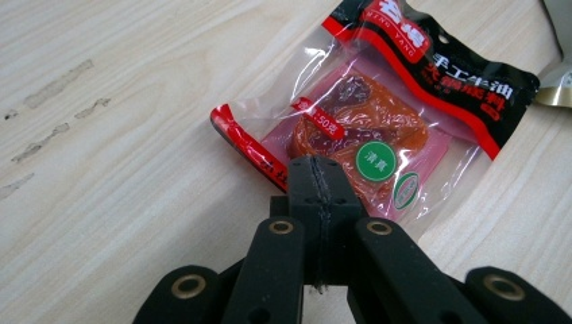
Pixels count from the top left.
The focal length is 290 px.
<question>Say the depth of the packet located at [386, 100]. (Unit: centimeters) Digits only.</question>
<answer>14.5</answer>
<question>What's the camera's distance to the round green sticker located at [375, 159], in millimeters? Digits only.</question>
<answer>131</answer>
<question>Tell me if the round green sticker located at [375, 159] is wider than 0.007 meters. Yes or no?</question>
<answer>yes</answer>
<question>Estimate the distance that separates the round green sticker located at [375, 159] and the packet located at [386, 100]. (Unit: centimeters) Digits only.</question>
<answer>3.4</answer>
